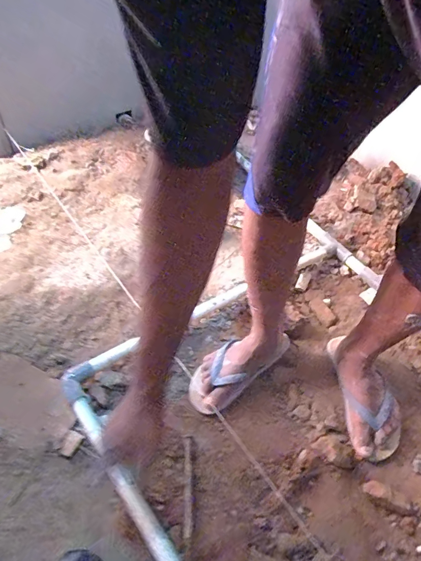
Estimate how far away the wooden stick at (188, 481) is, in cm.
65.5
